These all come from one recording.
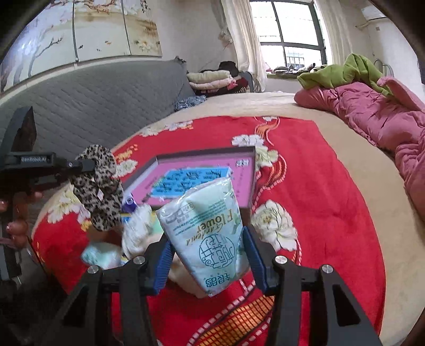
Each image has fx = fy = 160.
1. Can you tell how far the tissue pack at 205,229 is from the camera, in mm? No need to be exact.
101 millimetres
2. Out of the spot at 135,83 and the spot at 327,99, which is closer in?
the spot at 327,99
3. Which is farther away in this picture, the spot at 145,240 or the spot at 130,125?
the spot at 130,125
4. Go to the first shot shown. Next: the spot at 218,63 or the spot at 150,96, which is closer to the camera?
the spot at 150,96
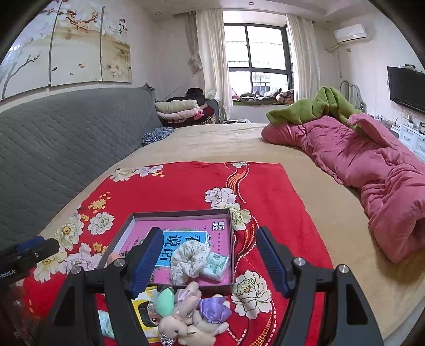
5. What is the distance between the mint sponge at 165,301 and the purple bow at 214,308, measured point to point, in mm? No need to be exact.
81 millimetres
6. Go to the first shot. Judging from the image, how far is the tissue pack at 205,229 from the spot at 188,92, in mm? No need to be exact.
1871 millimetres
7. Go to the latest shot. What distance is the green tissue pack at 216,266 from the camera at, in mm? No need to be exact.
279 millimetres
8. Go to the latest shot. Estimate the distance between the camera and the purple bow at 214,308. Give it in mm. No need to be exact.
194 millimetres
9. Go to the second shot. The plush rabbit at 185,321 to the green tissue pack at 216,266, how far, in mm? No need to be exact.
122 millimetres
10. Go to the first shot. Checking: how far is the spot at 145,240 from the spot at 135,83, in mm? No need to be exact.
1211 millimetres
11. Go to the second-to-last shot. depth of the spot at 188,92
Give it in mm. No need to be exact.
1608 millimetres
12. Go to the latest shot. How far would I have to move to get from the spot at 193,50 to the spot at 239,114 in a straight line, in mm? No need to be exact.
1438 millimetres
